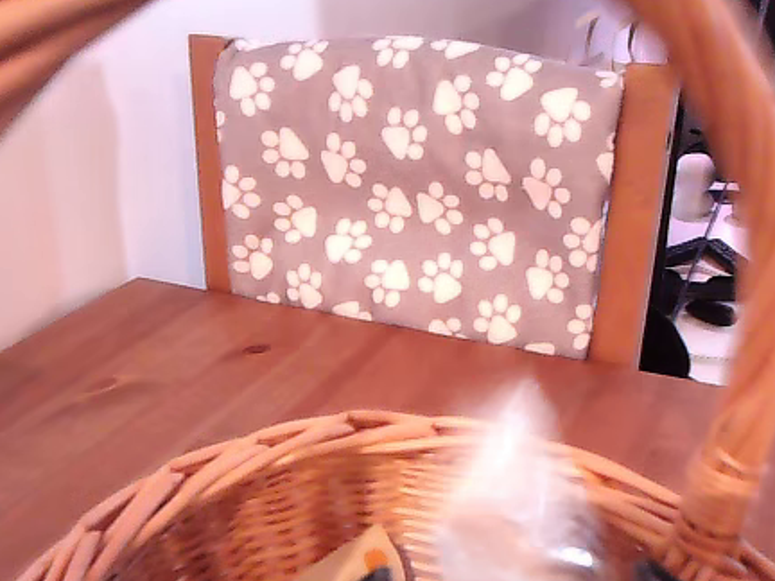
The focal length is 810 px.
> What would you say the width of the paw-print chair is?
6.9 in.
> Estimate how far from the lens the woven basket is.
9.5 in.
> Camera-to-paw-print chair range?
20.5 in.
